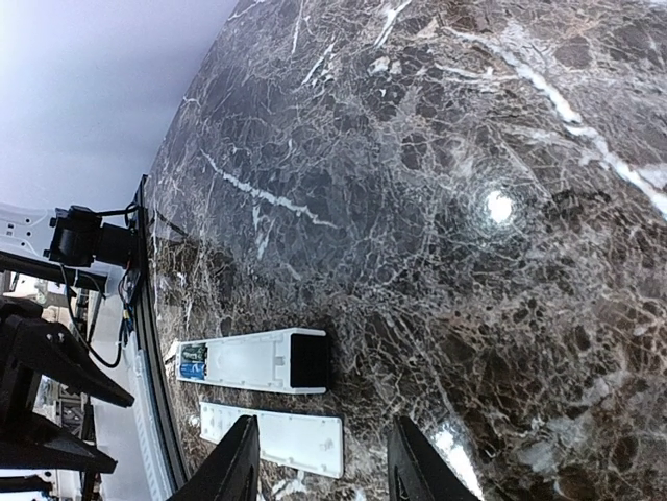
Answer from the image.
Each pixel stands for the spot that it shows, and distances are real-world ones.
line length pixel (487, 271) to pixel (173, 463): 32.0 cm
depth margin pixel (255, 245) over pixel (487, 271): 12.1 cm
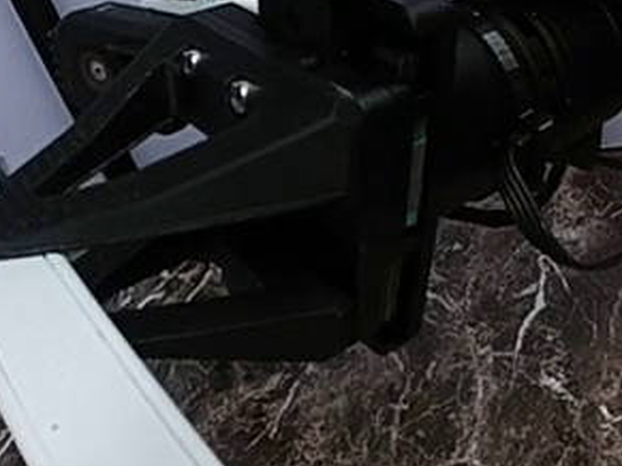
line length pixel (293, 381) to pixel (274, 54): 34.9 cm
depth margin pixel (238, 398) over pixel (274, 54): 32.6 cm
